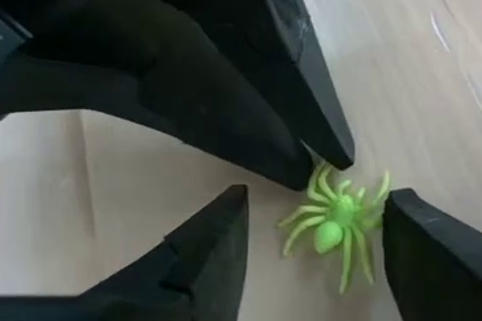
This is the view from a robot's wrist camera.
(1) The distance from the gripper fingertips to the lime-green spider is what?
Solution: 0.7 cm.
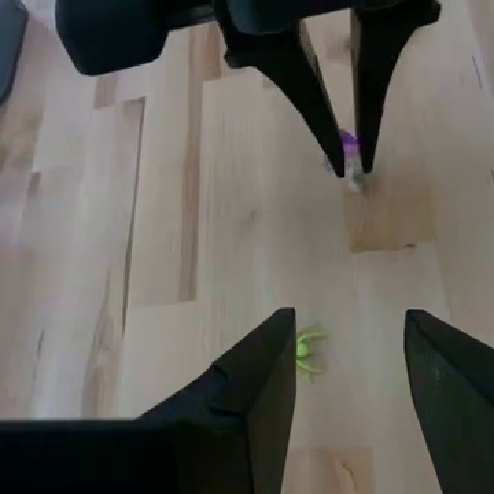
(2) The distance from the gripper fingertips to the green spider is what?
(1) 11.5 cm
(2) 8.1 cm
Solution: (1) 11.5 cm
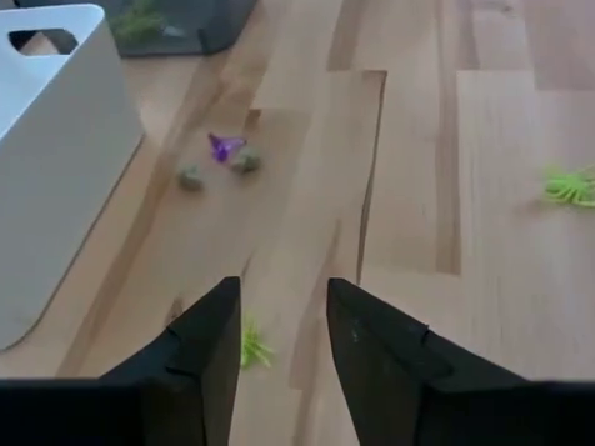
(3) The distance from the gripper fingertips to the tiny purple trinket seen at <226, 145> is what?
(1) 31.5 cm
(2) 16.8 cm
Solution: (2) 16.8 cm
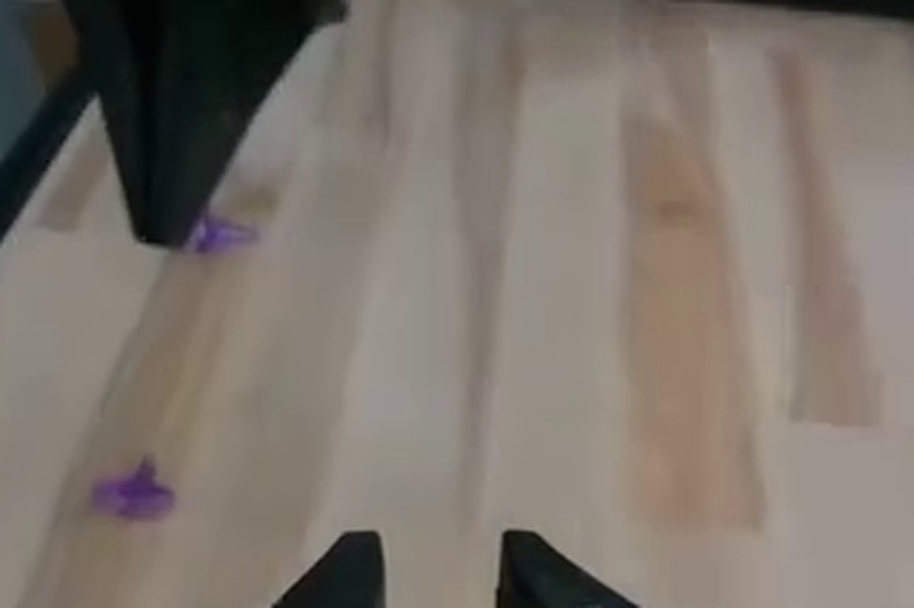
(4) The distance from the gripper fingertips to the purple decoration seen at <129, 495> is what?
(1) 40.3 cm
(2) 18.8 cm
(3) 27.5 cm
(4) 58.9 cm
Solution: (2) 18.8 cm
